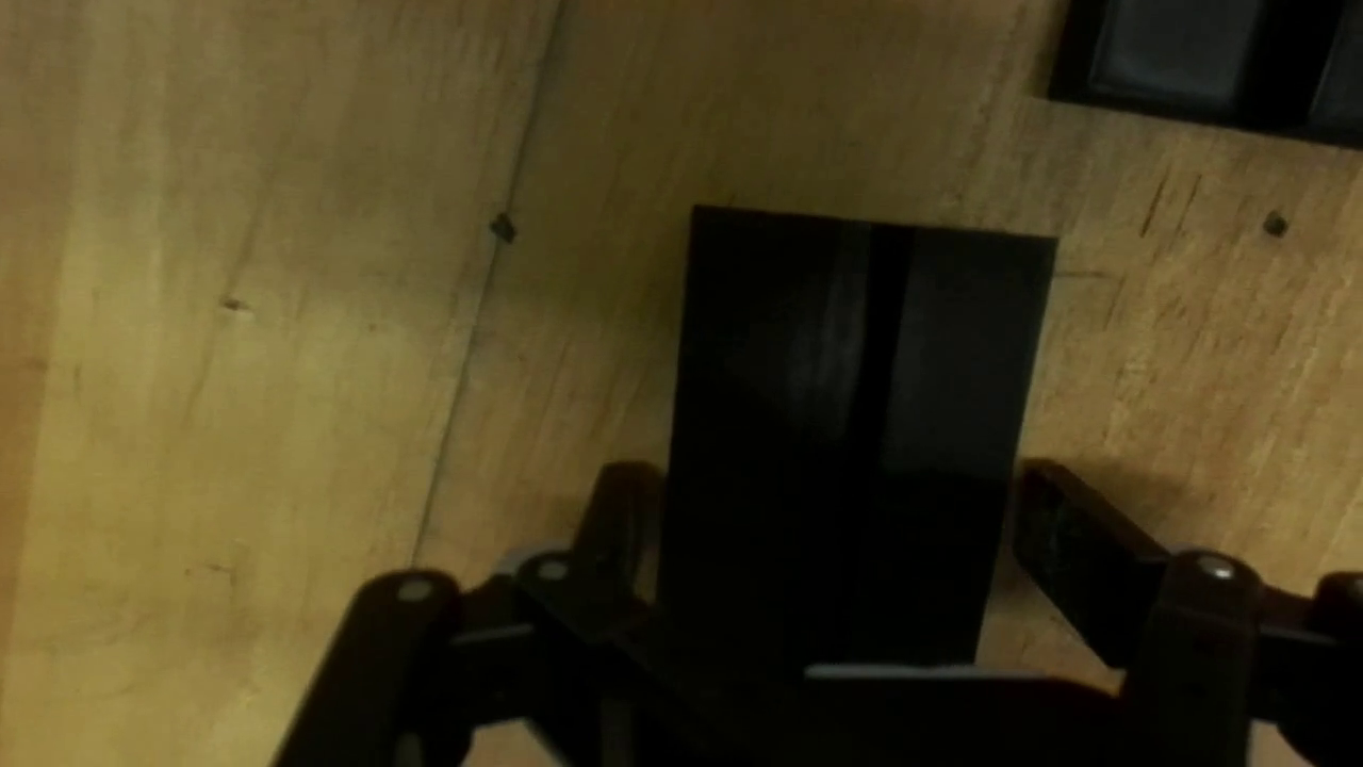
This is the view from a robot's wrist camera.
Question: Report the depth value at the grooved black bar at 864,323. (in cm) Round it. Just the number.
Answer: 14

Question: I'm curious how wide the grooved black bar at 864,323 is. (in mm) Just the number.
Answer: 65

